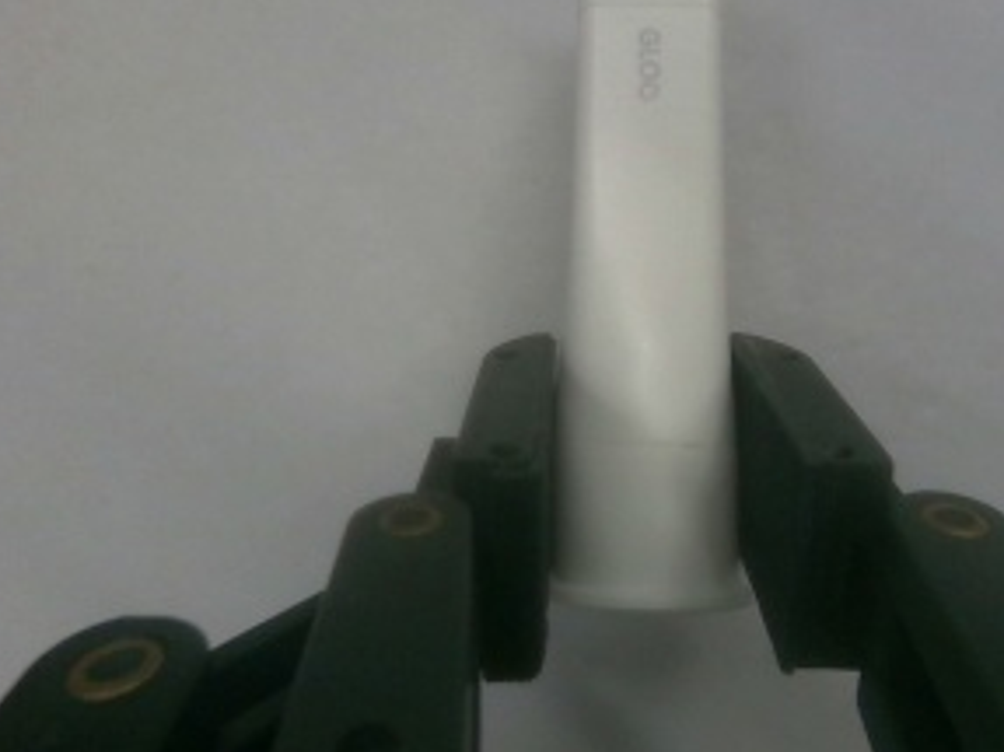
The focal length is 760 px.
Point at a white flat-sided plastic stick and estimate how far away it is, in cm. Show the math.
Position in the image: (645, 187)
Opposite edges: (571, 271), (722, 271)
Apparent size = 722 - 571 = 151 px
Real size ≈ 1.6 cm
Depth = focal length · real size / apparent size = 760 · 1.6 / 151 = 8.1 cm
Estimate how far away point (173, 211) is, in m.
0.128
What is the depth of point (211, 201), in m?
0.128
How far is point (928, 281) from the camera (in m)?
0.123
